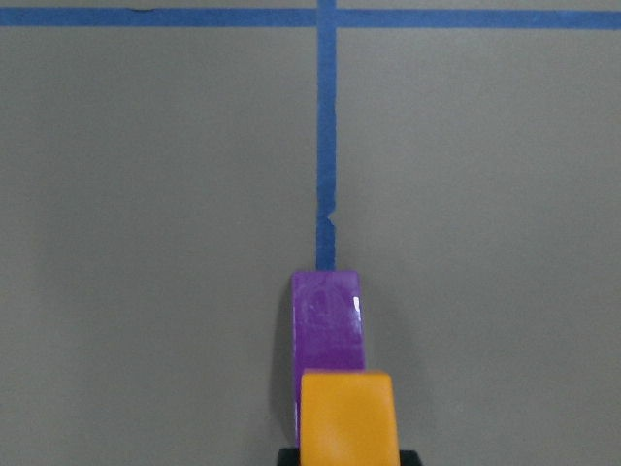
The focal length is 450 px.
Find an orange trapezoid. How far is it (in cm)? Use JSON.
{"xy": [348, 418], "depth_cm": 14.7}
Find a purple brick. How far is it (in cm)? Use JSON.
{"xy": [329, 315], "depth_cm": 20.2}
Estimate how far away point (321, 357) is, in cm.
19.5
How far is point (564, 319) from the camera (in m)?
0.227
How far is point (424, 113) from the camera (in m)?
0.230
